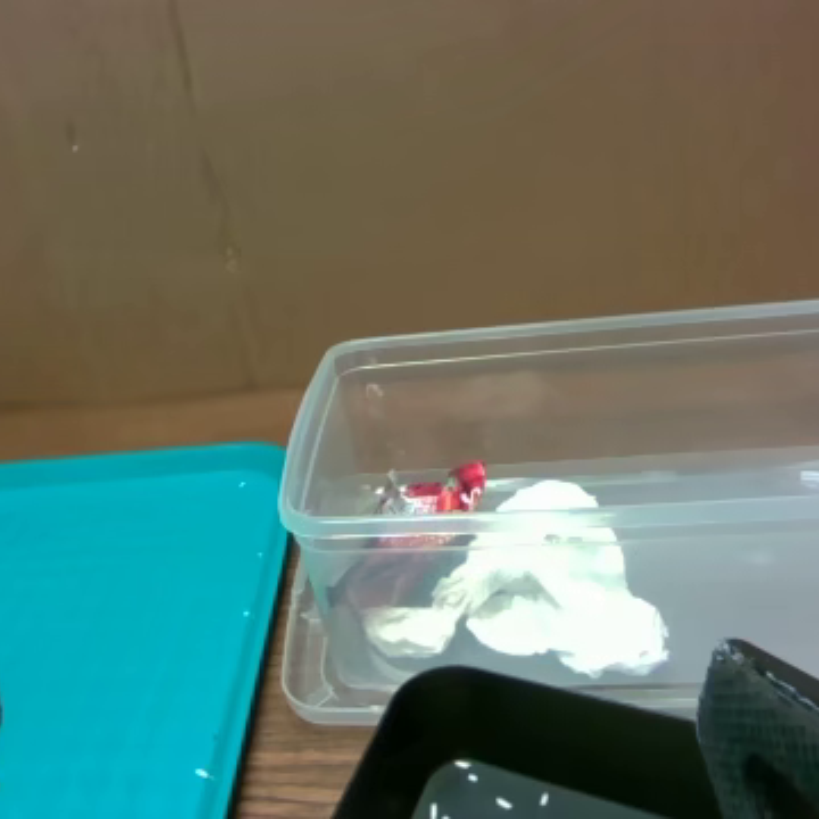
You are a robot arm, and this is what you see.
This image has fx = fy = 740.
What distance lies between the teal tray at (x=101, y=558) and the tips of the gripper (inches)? 15.2
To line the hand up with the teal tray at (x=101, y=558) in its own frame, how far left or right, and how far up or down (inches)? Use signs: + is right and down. (-5.9, 7.8)
